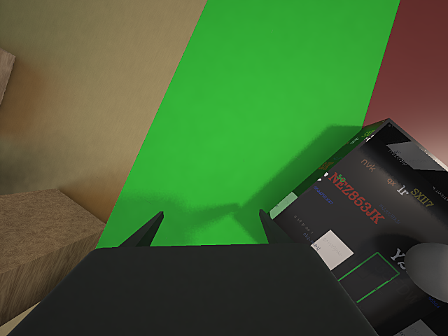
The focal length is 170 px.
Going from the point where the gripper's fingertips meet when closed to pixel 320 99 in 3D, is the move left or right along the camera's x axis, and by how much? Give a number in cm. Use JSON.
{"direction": "right", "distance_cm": 11.1}

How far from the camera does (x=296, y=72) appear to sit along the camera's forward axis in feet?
0.583

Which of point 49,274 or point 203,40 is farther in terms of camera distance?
point 49,274

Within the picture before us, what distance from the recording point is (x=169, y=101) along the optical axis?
20.9 cm

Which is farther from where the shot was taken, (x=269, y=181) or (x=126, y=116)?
(x=126, y=116)

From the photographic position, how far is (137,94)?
961 mm

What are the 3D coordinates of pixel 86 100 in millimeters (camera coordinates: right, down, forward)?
(-832, -409, 1035)

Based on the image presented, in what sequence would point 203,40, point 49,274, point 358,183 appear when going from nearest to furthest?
point 358,183 → point 203,40 → point 49,274

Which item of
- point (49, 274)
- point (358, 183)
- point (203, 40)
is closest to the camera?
point (358, 183)

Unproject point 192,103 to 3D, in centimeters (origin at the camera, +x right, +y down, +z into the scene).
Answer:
(-3.7, -7.6, 20.3)

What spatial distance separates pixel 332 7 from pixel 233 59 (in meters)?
0.106

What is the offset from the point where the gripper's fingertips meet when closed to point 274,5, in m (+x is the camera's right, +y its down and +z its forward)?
(0.065, -0.216, 0.013)

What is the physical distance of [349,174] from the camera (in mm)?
168

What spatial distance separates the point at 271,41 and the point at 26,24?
1813 mm

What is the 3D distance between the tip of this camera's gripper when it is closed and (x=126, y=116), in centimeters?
103.7

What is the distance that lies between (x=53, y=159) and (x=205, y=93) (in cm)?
140.9

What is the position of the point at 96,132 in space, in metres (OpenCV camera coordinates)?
(-0.763, -0.216, 1.026)

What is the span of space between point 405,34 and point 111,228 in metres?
0.388

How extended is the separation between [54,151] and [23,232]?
1.842 feet

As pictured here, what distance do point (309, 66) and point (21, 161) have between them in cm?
176.4

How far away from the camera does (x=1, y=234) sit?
705 millimetres

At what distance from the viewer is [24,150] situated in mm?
1154

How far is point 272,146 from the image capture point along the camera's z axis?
18.5cm

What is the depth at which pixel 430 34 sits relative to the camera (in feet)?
0.503

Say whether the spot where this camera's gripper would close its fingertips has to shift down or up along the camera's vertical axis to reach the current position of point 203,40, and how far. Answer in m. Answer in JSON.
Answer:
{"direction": "up", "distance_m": 0.192}

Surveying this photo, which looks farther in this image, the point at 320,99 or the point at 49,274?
the point at 49,274

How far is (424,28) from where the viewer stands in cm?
15.4
